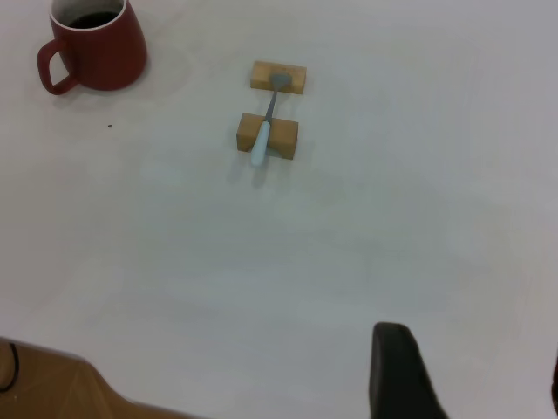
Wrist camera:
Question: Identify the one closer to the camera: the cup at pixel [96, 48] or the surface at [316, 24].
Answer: the cup at pixel [96, 48]

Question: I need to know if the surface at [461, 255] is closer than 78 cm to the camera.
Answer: yes

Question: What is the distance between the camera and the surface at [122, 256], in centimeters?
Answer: 50.1 cm

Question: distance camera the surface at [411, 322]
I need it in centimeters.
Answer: 48.0 cm

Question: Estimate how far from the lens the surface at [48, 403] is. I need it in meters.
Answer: 1.303 m

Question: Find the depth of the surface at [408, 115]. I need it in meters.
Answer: 0.595 m

